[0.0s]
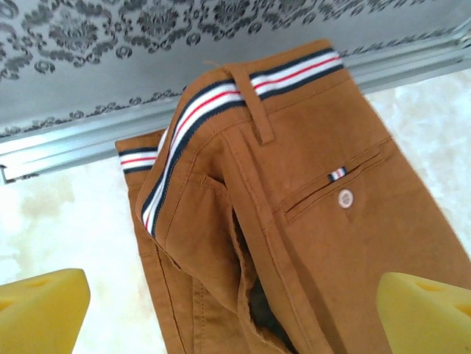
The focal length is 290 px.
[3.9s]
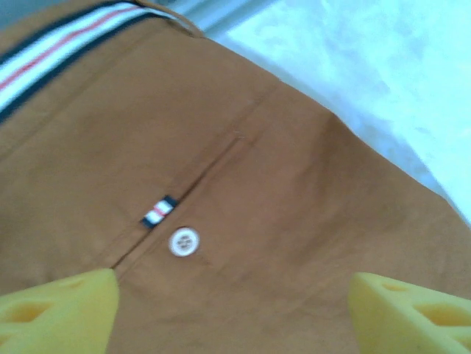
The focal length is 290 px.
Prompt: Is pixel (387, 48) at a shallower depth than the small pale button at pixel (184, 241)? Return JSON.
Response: {"value": false}

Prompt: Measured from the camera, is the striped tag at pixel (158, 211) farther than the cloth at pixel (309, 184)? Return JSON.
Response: {"value": false}

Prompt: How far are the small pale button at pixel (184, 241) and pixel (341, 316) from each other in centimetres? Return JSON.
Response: {"value_cm": 9.9}

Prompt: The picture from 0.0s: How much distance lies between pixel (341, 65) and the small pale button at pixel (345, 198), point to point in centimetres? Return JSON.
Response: {"value_cm": 10.6}

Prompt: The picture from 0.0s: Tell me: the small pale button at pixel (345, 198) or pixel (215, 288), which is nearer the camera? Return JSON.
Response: {"value": "pixel (215, 288)"}

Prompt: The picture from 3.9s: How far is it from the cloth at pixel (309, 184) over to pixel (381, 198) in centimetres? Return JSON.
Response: {"value_cm": 4.4}

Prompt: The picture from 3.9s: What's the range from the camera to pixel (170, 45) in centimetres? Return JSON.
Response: {"value_cm": 15.7}

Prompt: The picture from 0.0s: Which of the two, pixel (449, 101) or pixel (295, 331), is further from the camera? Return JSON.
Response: {"value": "pixel (449, 101)"}

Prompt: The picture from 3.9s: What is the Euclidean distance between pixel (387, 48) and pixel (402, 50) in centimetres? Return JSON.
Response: {"value_cm": 1.3}

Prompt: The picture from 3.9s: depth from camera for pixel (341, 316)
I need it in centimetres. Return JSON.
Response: {"value_cm": 16.3}

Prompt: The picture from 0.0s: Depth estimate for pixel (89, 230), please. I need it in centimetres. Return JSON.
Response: {"value_cm": 23.4}

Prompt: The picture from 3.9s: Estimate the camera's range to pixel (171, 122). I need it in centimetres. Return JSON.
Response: {"value_cm": 15.2}

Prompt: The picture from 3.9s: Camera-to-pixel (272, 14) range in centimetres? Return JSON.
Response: {"value_cm": 22.2}

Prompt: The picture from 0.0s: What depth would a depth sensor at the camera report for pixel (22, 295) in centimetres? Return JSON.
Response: {"value_cm": 7.2}

